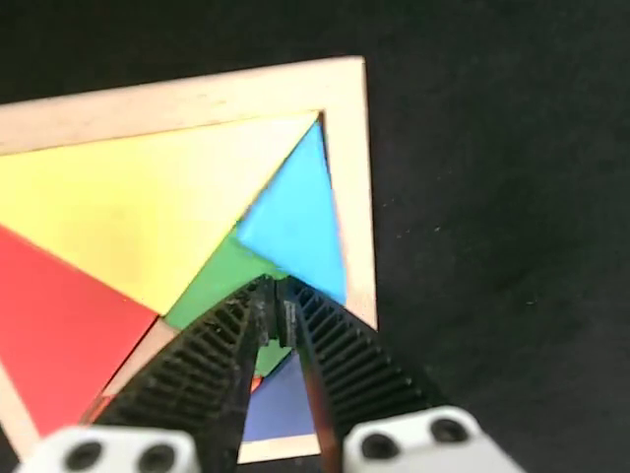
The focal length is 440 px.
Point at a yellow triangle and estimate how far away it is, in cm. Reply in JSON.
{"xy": [136, 211], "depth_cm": 11.4}
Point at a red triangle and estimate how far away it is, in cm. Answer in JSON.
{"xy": [71, 329], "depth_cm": 12.7}
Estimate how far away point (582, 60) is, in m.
0.113
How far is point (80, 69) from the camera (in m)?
0.107
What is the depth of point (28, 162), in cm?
10.8
